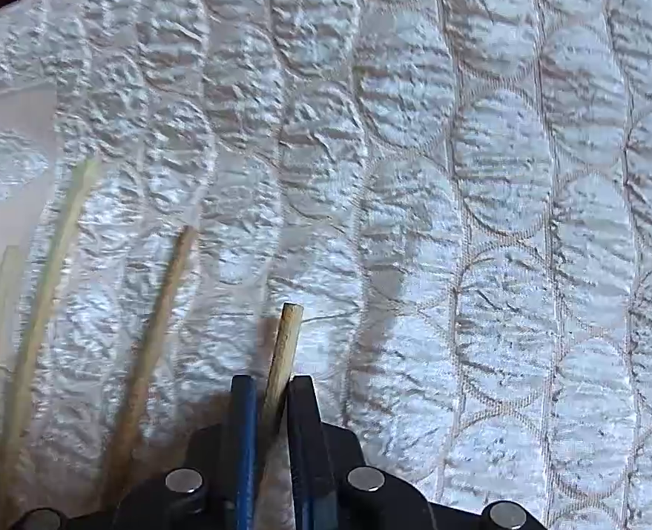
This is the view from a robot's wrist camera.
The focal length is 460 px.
(1) is pixel (209, 453) nearer to camera compared to pixel (397, 245)
True or false?
Solution: True.
(2) What is the distance between the camera and pixel (46, 362)? Answer in centimeters.
Solution: About 14.3 centimeters.
(3) Taking depth into account, what's the distance between pixel (397, 245) and pixel (398, 419)? Answer in centimeters.
Solution: About 4.8 centimeters.
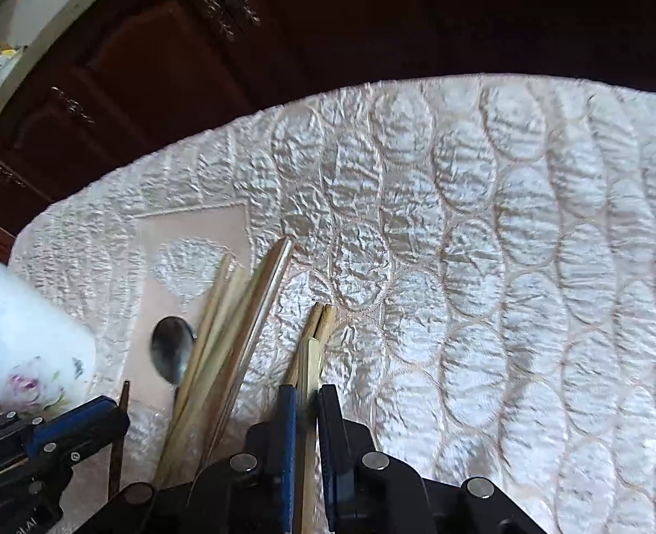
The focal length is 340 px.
(4) is pixel (380, 225) nearer to camera compared to pixel (205, 240)
True or false?
Solution: True.
(5) What is the distance between the camera and pixel (358, 279)? Answer in centimeters.
Solution: About 16.1 centimeters.
(6) Taking depth into account, what's the distance between pixel (205, 240) and pixel (380, 225)? Answer in centimeters.
Solution: About 10.8 centimeters.
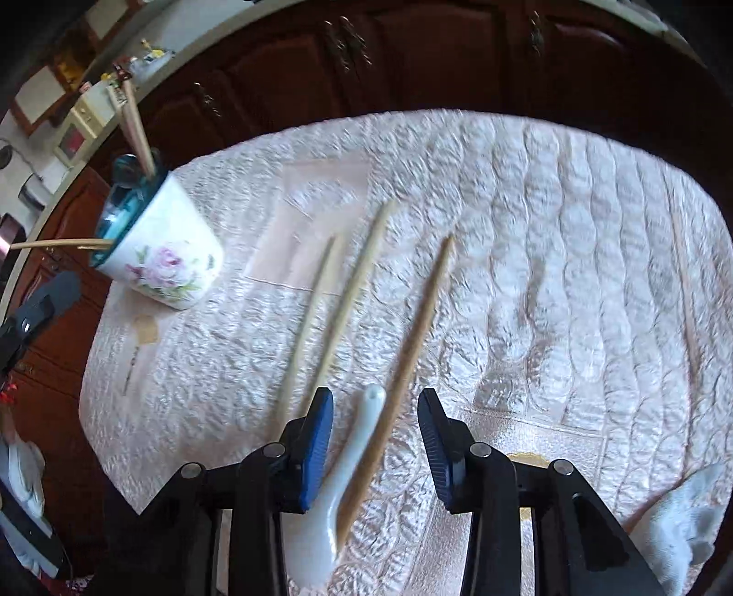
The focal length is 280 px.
(7) is pixel (542, 242) nearer to camera compared to pixel (318, 118)
True or false?
Solution: True.
(8) What is the distance between the camera and pixel (583, 233)? Answer in centimeters.
Solution: About 15.7 centimeters.
(9) Taking depth into account, what's the distance between pixel (459, 147) and pixel (294, 204)? Answer in centimeters.
Solution: About 15.8 centimeters.
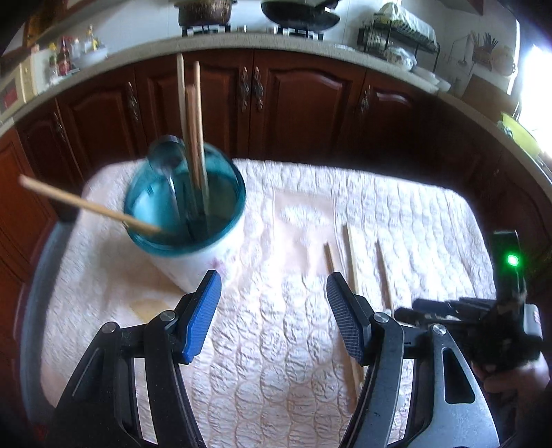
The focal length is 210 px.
(10) is pixel (229, 107) nearer to camera compared to pixel (191, 310)
True or false?
Solution: False.
(11) What is the distance between the camera and pixel (322, 104)? Answer in centimeters.
Solution: About 66.4 centimeters.
(12) Taking depth into account, what's the distance between pixel (229, 107) and pixel (191, 310)? Answer in centimeters.
Solution: About 71.7 centimeters.
